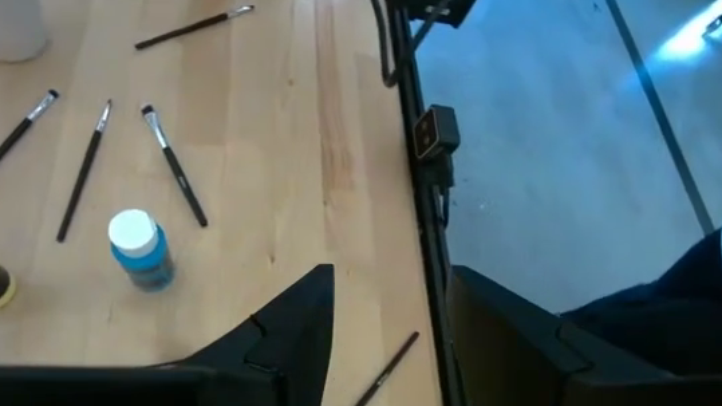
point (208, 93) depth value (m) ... 0.434
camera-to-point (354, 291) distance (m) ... 0.393
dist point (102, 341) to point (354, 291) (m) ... 0.205
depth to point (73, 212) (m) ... 0.350
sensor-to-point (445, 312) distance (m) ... 0.407
